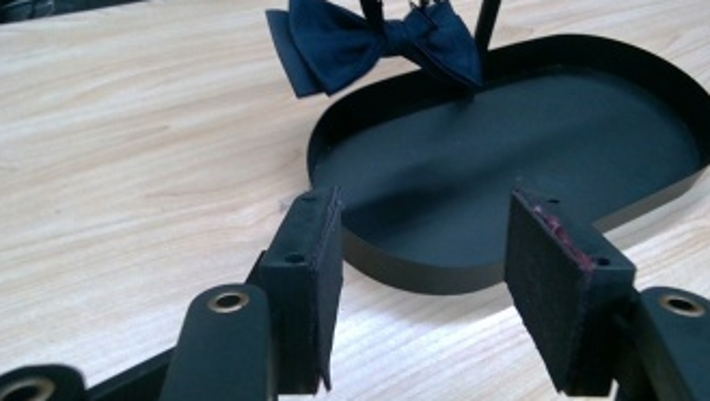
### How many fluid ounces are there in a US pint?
There are 16 US fluid ounces in a US pint.

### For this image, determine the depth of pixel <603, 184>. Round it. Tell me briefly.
Around 12 in.

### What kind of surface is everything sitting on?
It is a light surface with a pale wood grain.

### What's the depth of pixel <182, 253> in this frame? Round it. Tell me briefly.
It's roughly 10 in from the lens.

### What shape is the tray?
A long oval with rounded ends

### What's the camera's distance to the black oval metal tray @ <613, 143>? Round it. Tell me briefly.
13 in, roughly.

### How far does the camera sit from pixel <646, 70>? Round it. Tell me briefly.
14 in, roughly.

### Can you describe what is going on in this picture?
A gripper's two dark jaws reach in from the bottom of the view, held apart. Beyond them is a black tray with nothing resting on its floor, and a navy blue bow tie is held up near its far left edge. Thin dark parts come down from the top of the picture around the bow tie.

